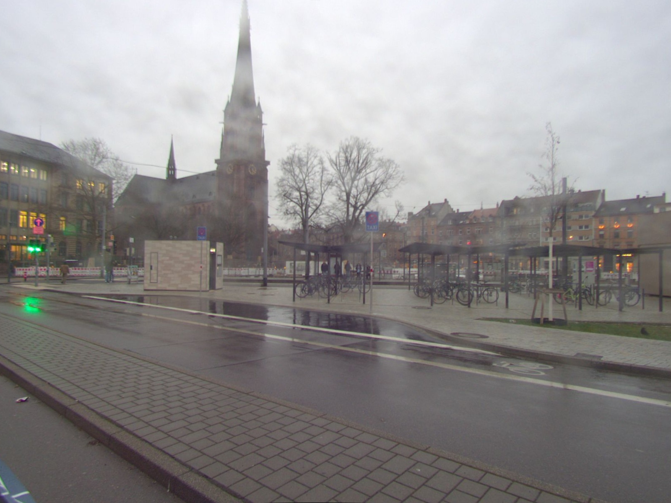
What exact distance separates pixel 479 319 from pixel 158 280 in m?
17.3

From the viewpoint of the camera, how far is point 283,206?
65913mm

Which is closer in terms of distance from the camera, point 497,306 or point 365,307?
point 365,307

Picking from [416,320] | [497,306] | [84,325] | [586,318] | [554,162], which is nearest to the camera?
[84,325]

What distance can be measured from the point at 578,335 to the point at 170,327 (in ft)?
64.8

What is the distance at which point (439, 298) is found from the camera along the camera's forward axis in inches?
719

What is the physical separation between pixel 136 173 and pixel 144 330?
5183 centimetres

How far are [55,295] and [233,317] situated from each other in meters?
14.2

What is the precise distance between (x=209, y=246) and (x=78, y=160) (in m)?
53.6

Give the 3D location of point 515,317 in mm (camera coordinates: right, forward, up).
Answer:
(6210, 14770, -2230)

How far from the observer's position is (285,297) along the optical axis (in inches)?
825

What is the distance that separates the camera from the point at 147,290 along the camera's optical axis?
75.9 ft

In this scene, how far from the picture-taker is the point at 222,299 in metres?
19.2

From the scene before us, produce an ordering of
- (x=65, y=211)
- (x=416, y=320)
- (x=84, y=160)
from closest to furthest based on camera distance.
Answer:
(x=416, y=320)
(x=84, y=160)
(x=65, y=211)

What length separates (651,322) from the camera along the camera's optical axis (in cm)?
1402

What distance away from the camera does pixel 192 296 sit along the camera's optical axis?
2290 cm

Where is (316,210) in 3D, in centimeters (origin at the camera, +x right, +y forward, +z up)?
(-307, 6680, 644)

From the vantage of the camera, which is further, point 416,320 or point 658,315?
point 658,315

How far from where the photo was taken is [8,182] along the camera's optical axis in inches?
2700

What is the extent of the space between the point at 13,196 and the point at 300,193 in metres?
50.4

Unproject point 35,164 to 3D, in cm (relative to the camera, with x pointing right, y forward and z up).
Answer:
(-5428, 7326, 1523)

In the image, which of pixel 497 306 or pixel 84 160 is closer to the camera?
pixel 497 306

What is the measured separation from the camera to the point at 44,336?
7453 millimetres
